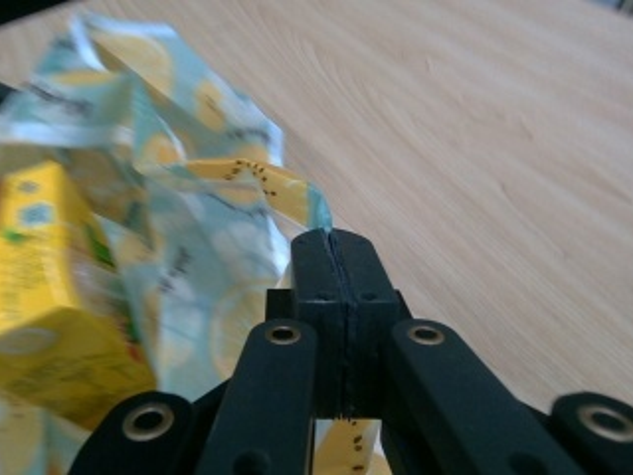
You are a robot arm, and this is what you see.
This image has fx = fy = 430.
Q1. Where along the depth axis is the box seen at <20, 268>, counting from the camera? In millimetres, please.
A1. The box seen at <20, 268> sits 124mm from the camera.

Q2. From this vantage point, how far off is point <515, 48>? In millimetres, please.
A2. The distance between the lens and point <515, 48> is 370mm.

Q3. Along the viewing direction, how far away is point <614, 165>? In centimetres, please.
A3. In camera coordinates, point <614, 165> has a depth of 29.2cm.

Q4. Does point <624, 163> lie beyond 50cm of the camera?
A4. No.

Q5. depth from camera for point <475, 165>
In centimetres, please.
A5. The range from the camera to point <475, 165> is 29.3cm.

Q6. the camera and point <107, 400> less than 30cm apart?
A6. Yes.

